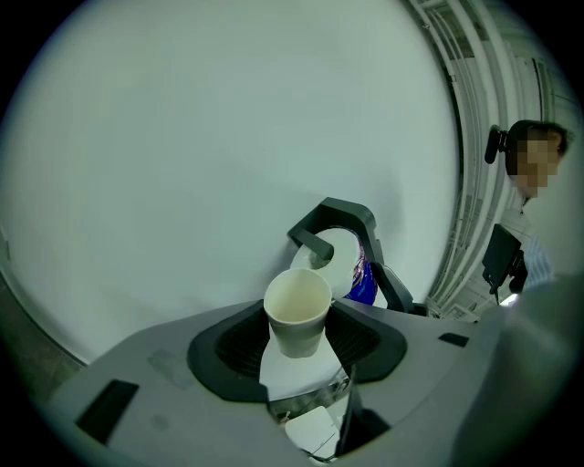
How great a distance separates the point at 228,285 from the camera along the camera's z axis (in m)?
0.22

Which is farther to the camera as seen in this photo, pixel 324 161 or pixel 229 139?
pixel 324 161

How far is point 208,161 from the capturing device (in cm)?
14.9

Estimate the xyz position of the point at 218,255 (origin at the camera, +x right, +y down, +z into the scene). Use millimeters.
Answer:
(-116, 35, 195)

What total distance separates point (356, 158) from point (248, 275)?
29.7 cm

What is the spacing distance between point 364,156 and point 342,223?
16.2 cm

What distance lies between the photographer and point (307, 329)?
7.4 centimetres

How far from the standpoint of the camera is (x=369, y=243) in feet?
0.61

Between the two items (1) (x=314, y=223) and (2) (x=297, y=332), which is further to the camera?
(1) (x=314, y=223)

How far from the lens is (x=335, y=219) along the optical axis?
22.3cm

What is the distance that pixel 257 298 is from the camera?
25.2cm

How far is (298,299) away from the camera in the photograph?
0.310ft

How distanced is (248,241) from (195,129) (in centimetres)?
17.2

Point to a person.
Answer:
(528,242)

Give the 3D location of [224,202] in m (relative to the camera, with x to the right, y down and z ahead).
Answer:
(-0.095, -0.042, 0.175)

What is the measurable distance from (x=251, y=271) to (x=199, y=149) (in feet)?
0.65

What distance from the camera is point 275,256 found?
0.773ft

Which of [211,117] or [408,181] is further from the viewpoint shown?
[408,181]
